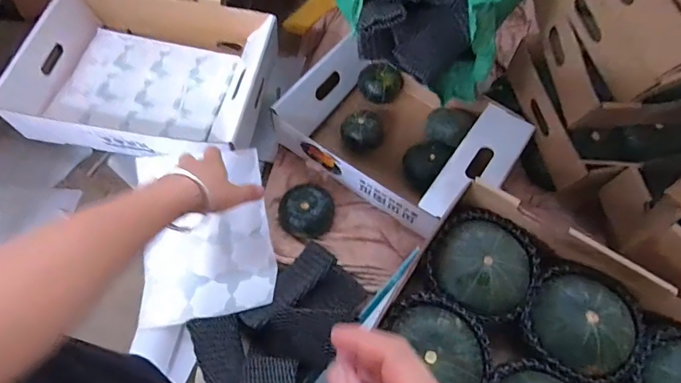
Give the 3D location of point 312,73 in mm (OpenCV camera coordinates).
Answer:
(-49, -211, 734)

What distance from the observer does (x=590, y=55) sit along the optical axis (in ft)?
1.95

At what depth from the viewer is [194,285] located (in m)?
0.64

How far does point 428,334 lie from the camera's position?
0.40 meters

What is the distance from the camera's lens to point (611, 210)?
0.63 m

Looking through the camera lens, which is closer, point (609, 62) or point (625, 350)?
point (625, 350)

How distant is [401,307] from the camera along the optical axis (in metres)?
0.43

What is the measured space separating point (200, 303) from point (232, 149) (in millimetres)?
240

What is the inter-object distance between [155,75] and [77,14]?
0.17 metres

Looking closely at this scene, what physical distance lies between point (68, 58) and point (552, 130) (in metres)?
0.82

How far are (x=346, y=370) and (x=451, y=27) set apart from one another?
53.9cm

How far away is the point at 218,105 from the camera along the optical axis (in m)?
0.69

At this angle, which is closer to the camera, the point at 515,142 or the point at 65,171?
the point at 515,142

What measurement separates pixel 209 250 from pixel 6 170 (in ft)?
1.44

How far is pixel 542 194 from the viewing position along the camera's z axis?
72.1cm

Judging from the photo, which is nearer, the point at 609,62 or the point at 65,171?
the point at 609,62

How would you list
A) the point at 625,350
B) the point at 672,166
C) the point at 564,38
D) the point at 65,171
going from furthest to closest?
1. the point at 65,171
2. the point at 564,38
3. the point at 672,166
4. the point at 625,350

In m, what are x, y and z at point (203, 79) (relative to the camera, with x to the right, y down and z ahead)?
(-0.236, -0.193, 0.711)

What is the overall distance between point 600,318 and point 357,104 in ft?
1.81

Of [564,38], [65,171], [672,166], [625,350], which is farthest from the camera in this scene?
[65,171]

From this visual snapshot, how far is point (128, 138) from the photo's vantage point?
61.1 cm

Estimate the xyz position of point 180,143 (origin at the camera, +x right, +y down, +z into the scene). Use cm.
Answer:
(-24.3, -7.4, 62.6)

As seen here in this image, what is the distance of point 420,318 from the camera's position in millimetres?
414
